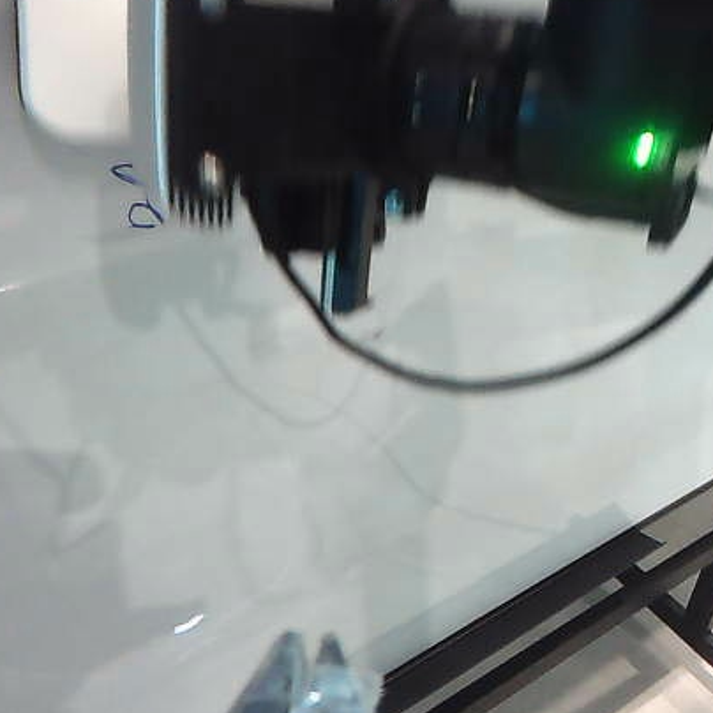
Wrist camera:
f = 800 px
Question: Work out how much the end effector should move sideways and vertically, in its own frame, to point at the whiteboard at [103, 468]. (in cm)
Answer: 15 cm left and 19 cm down

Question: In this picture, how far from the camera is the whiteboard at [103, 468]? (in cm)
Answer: about 43 cm

